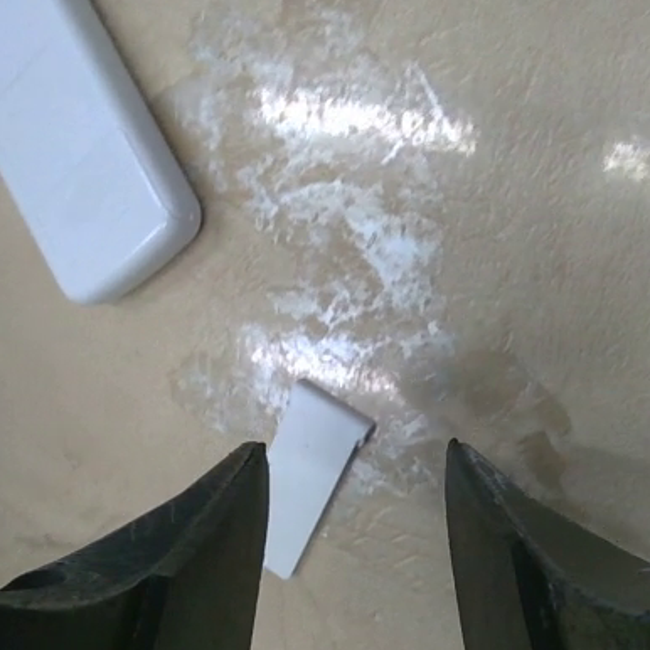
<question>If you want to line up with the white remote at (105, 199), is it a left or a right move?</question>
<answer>left</answer>
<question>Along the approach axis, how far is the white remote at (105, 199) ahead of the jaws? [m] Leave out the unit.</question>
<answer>0.082</answer>
